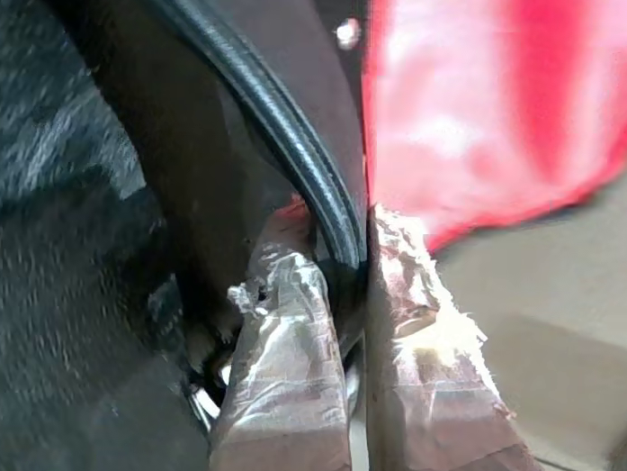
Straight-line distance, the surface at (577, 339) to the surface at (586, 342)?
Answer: 0.3 in
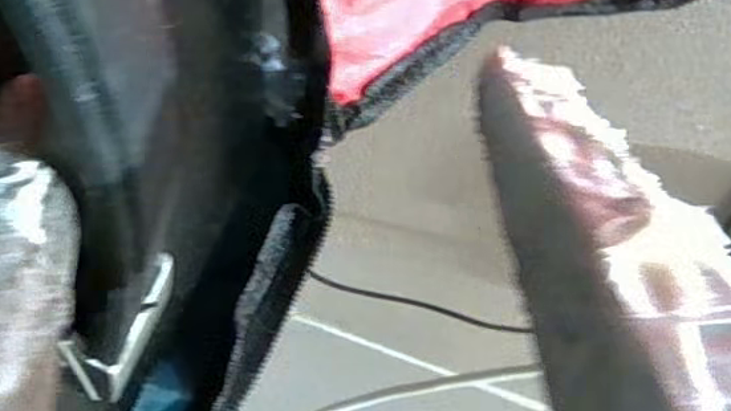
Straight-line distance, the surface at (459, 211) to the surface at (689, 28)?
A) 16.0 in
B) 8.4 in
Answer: B) 8.4 in
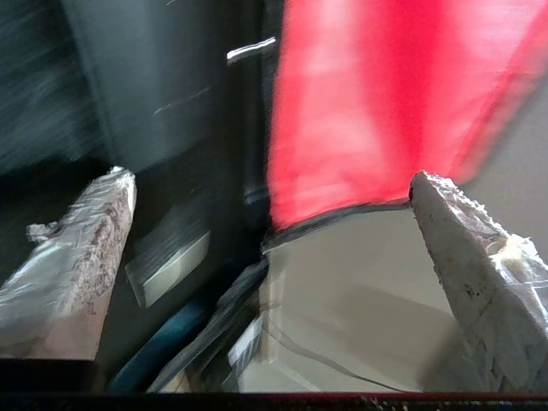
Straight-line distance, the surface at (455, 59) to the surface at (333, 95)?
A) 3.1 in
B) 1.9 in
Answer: A) 3.1 in
